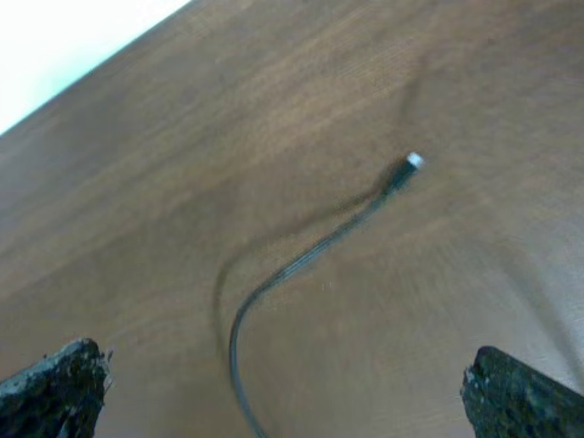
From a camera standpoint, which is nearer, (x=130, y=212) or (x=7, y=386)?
(x=7, y=386)

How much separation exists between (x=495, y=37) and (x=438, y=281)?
6.25 inches

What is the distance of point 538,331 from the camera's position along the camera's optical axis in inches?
9.17

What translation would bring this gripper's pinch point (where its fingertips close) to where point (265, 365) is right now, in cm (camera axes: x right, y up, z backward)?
(-1.8, -7.2, -19.1)

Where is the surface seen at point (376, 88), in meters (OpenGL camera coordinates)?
(0.058, 0.089, -0.270)

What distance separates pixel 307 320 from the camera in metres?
0.28

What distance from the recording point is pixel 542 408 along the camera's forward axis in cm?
6.9

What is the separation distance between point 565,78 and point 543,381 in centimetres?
23.0

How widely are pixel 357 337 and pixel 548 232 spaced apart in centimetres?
13.4

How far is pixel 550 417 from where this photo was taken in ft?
0.22

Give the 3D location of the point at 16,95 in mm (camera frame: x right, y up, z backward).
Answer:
(-245, 110, -346)

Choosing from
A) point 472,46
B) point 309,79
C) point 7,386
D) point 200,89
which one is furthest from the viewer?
point 200,89

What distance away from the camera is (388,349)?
260mm

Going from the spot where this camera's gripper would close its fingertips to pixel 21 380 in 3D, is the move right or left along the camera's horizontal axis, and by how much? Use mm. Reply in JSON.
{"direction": "left", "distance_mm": 48}

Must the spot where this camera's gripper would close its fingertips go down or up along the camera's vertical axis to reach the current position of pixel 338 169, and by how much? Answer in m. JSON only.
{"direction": "up", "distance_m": 0.069}

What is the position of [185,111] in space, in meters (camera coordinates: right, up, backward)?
(-0.086, 0.087, -0.317)

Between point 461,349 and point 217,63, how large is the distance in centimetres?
27.0

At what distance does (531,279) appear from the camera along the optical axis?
9.26 inches

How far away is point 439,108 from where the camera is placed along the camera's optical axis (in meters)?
0.26

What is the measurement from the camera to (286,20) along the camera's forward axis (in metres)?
0.29

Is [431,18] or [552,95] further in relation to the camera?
[431,18]

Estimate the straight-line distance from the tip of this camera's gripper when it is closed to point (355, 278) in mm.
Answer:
180

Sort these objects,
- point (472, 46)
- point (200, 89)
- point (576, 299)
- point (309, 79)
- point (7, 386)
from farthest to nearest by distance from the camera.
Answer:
point (200, 89) > point (309, 79) > point (472, 46) > point (576, 299) > point (7, 386)

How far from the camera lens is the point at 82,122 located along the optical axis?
13.81 inches

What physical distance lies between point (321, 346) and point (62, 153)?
285mm

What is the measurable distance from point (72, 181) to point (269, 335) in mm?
225

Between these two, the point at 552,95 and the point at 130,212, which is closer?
the point at 552,95
